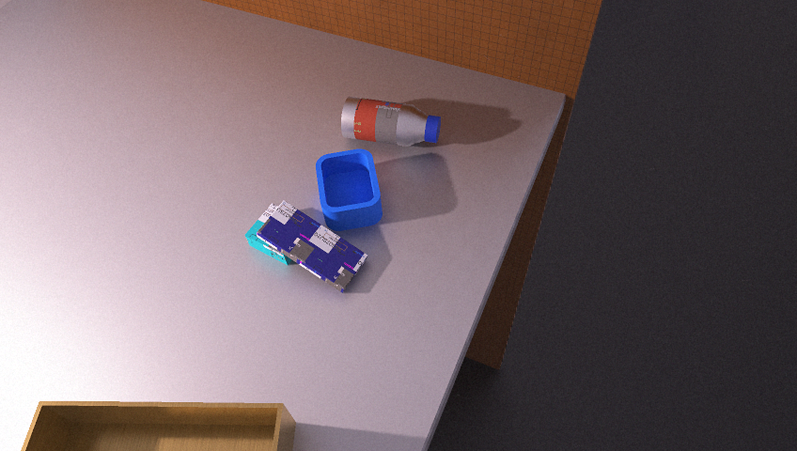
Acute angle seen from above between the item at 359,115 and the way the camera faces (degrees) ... 73 degrees
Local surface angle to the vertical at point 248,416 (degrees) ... 0 degrees
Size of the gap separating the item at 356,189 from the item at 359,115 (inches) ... 1.2 inches
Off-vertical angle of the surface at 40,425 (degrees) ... 1 degree
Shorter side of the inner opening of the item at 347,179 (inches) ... 2.0 inches
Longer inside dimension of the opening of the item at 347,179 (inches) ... 2.6 inches
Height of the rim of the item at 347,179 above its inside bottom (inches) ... 1.1 inches
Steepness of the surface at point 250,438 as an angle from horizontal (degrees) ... 0 degrees
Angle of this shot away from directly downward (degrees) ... 34 degrees
